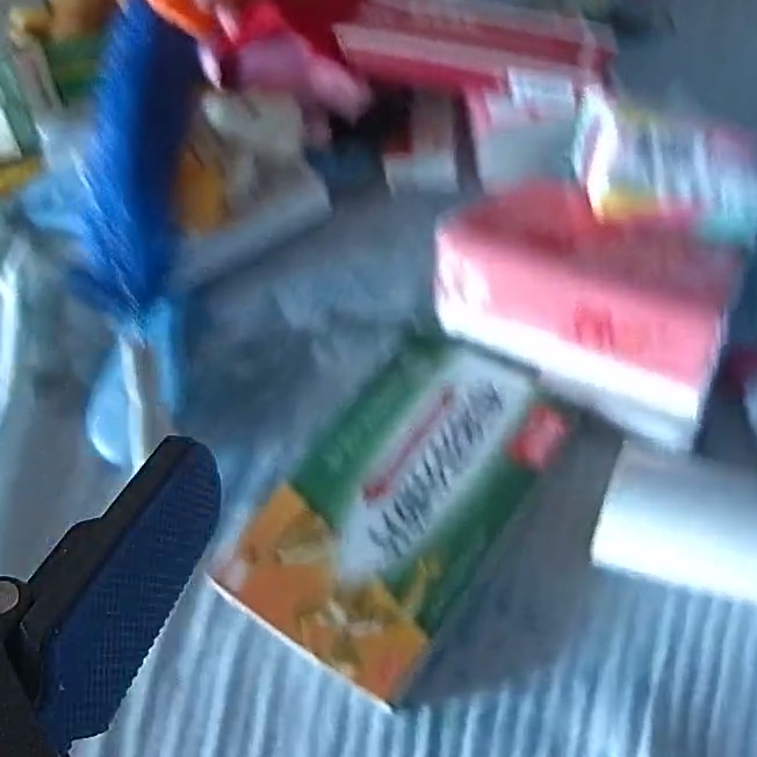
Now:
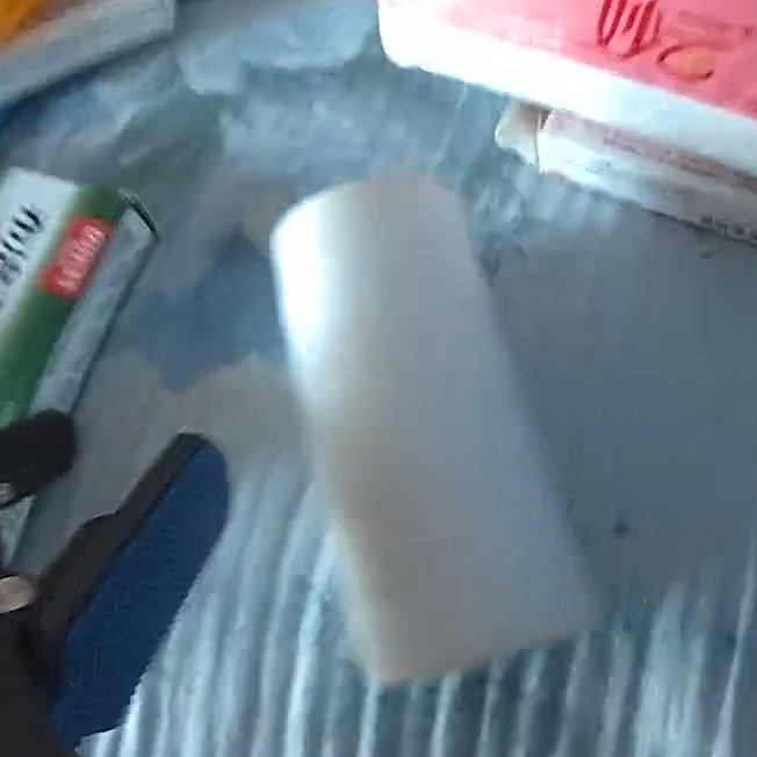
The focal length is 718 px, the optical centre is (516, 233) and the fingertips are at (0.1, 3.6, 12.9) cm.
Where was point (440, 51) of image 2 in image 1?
[475, 327]
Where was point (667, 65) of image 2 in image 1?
[615, 345]
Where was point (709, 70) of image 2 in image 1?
[641, 349]
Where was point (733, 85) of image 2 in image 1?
[655, 358]
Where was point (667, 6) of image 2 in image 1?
[615, 314]
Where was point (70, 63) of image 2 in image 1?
[185, 280]
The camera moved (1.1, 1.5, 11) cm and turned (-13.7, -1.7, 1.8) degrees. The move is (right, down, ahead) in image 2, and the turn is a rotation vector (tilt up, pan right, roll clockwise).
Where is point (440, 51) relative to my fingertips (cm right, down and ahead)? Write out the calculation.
Same point in image 1: (475, 327)
Lens distortion: small
Without the rotation = (475, 327) rotated by (13.7, 1.7, -1.8) degrees = (497, 155)
Parallax in y = 155 − 51 = 104 px
Pixels from centre = 155 − 233 = -78 px
Depth = (focal length × move down − pixels from centre × move ahead) / parallax = (718 × 1.5 − (-78) × 11) / 104 = (1077 − (-858)) / 104 = 1935 / 104 = 18.6 cm
Right of the camera ≈ -2.0 cm
Down from the camera ≈ -4.9 cm
From the fingertips = (right, down, depth) − fingertips = (-2.0, -4.9, 18.6) − (0.1, 3.6, 12.9) = (-2.1, -8.5, 5.7) cm
Between the fingers? no
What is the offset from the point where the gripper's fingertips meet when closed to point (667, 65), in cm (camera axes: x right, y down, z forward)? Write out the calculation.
Same point in image 1: (615, 345)
Lens distortion: too large to triangulate
Estimated depth ≈ 15.2 cm
Right of the camera ≈ 3.3 cm
Down from the camera ≈ -3.7 cm
From the fingertips = (right, down, depth) − fingertips = (3.3, -3.7, 15.2) − (0.1, 3.6, 12.9) = (3.2, -7.3, 2.3) cm
Between the fingers? no
